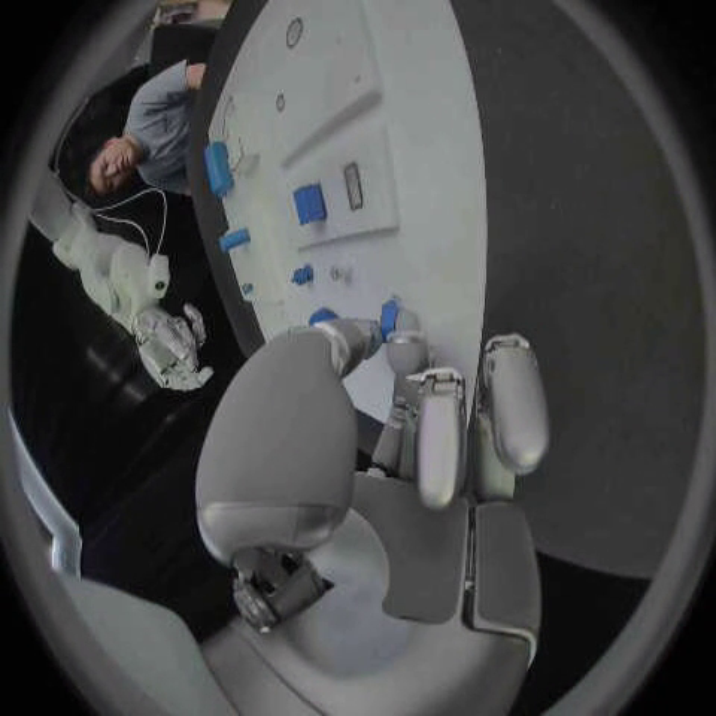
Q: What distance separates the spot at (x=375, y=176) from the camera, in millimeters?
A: approx. 102 millimeters
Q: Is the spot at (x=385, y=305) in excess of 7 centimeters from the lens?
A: yes
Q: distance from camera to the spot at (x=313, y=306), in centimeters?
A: approx. 21.3 centimeters
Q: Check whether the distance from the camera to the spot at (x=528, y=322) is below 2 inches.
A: no
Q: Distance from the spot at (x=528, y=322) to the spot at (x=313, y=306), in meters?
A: approx. 0.193 meters
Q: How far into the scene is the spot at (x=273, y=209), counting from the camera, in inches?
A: approx. 7.0 inches
